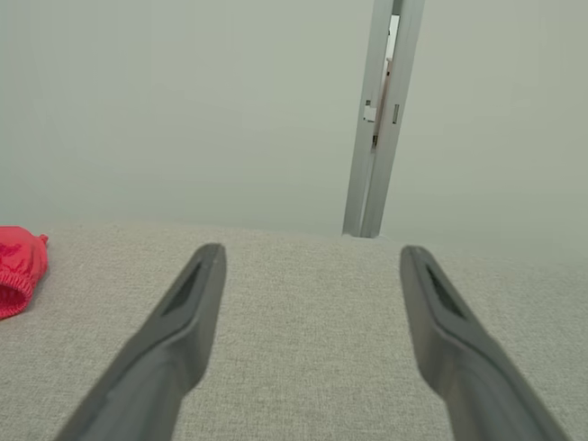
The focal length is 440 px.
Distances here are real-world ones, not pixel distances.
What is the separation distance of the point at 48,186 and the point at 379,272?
701 mm

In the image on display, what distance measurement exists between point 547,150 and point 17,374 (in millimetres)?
894

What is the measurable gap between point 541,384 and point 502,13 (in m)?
0.66

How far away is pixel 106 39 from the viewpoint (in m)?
0.75

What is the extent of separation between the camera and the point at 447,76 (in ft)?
2.56

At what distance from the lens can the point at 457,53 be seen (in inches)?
30.18

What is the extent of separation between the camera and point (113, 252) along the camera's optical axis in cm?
46.2

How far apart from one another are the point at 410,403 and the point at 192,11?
0.70m

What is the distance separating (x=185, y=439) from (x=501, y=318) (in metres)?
0.29

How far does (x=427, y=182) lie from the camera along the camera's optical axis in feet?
2.80

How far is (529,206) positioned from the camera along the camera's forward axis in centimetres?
87.3

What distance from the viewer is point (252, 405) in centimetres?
28.2

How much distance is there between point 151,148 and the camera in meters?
0.82

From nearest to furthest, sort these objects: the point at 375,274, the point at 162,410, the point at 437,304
1. the point at 162,410
2. the point at 437,304
3. the point at 375,274

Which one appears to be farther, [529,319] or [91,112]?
[91,112]

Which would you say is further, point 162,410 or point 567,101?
point 567,101

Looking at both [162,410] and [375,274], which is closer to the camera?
[162,410]

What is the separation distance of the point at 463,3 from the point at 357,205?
1.296 ft

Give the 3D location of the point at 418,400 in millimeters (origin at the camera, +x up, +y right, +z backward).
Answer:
(-124, 85, -295)

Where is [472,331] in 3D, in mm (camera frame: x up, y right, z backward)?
(-21, 34, -83)

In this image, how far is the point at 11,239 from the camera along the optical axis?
38.2 cm

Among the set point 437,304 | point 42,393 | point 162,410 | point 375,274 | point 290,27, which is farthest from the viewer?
point 290,27

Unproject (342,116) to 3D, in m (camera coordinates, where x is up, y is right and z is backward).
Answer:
(0.191, 0.089, -0.807)
